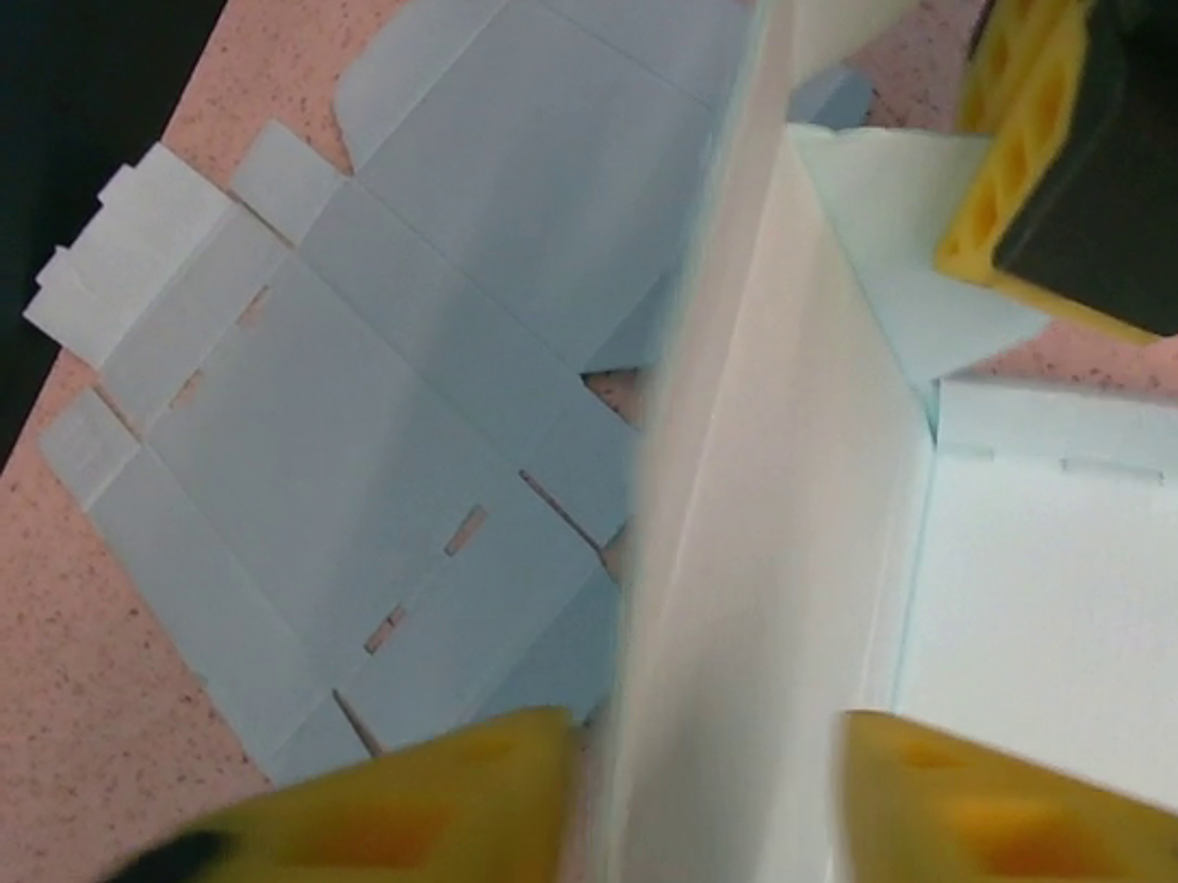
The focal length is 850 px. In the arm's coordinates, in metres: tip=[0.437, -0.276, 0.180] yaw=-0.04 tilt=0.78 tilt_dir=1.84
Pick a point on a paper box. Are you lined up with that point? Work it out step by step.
Paper box: pixel (1124, 591)
Going straight down, the gripper lands at: (873, 703)
Gap right in the image ≈ 0.069 m
Gap up in the image ≈ 0.030 m
Image right, in the arm's axes = (cos(yaw), sin(yaw)) = (cos(-0.04), sin(-0.04)) = (0.999, -0.040)
Image up, in the arm's axes = (-sin(yaw), cos(yaw)) = (0.040, 0.999)
Move = gap right × image right + gap up × image up = 0.069 × (0.999, -0.040) + 0.030 × (0.040, 0.999) = (0.070, 0.027) m
Goal = tip + move = (0.437, -0.276) + (0.070, 0.027) = (0.507, -0.249) m
Distance to move = √(0.070² + 0.027²) = 0.075 m
Lined up (within 0.02 m)? 0.075 ≥ 0.02, so no
